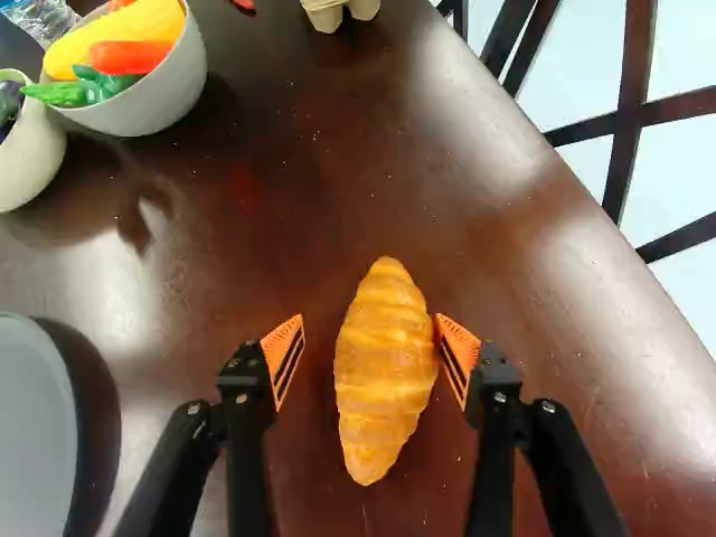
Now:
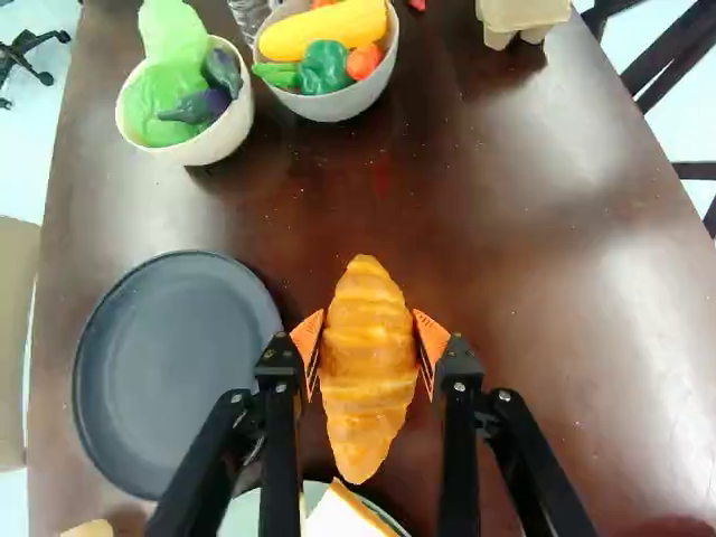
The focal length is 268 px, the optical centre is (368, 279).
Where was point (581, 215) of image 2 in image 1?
[434, 193]
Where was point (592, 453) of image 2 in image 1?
hidden
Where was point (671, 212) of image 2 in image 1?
[538, 170]
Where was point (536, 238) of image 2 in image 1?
[386, 229]
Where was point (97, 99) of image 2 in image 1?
out of view
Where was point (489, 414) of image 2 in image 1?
on the gripper
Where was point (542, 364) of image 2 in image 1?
hidden
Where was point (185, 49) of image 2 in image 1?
out of view
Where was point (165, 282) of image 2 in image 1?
out of view
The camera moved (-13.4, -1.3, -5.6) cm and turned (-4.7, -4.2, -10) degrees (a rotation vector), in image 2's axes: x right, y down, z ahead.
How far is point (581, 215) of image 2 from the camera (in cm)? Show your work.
In image 1: (434, 193)
Lens distortion: small
Without the rotation = (434, 193) rotated by (4.7, 4.2, 10) degrees = (474, 181)
Disparity in x = 474 - 581 = -107 px
Pixels from centre = 474 - 368 = 106 px
Depth = (focal length * move right - pixels from centre * move ahead) / disparity = (268 * (-13.4) - 106 * (-5.6)) / (-107) = (-3591.2 - (-593.6)) / (-107) = -2997.6 / (-107) = 28.0 cm
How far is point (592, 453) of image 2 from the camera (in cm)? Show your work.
In image 1: hidden, so can't triangulate
Estimated depth ~ 22.9 cm
